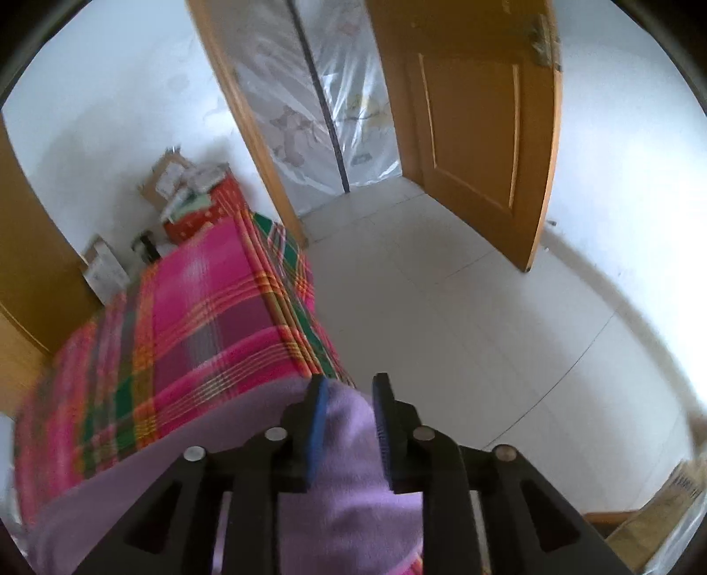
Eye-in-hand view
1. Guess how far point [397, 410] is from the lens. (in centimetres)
9.3 cm
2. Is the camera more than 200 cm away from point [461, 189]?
no
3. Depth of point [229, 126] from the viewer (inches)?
31.7 in
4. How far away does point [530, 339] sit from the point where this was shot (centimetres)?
80.1 cm
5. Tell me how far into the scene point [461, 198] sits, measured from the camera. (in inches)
46.0 in
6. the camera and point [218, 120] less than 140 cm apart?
yes
